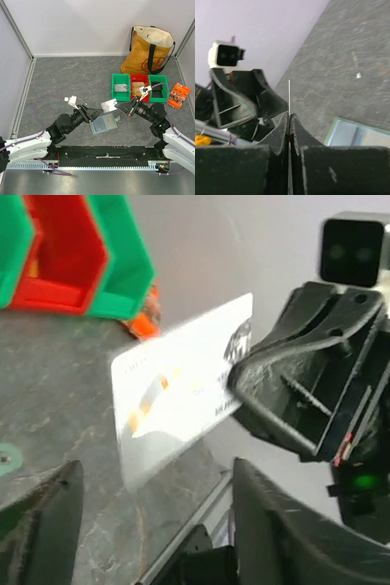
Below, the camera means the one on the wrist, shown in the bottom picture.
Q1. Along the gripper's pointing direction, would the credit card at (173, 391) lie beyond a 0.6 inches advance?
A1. Yes

